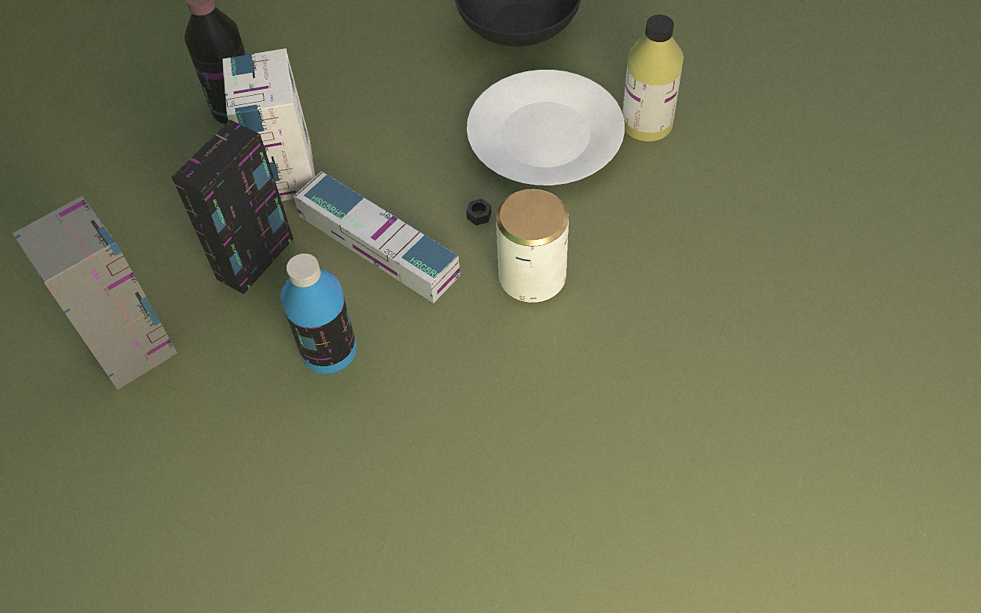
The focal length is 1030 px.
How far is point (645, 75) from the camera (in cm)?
115.8
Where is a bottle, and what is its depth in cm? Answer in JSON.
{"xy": [209, 50], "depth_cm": 118.3}
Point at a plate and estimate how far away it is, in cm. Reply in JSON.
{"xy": [546, 127], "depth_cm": 125.6}
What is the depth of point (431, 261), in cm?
110.6
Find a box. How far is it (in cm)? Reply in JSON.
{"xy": [378, 236], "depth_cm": 112.8}
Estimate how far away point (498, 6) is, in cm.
138.1
